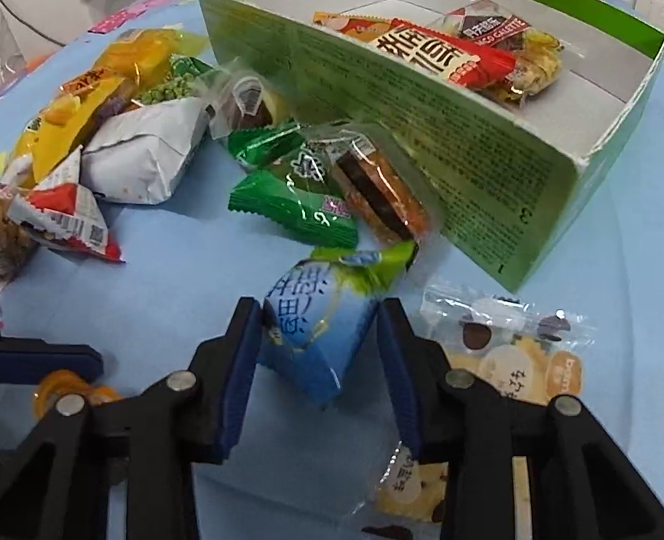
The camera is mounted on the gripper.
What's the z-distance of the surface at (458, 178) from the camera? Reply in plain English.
The surface at (458, 178) lies at roughly 12.5 cm from the camera.
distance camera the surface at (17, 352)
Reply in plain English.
Seen from the camera, the surface at (17, 352) lies at a depth of 9.8 cm.
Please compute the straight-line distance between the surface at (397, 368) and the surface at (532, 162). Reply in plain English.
A string stretched from the surface at (397, 368) to the surface at (532, 162) would measure 6.8 cm.
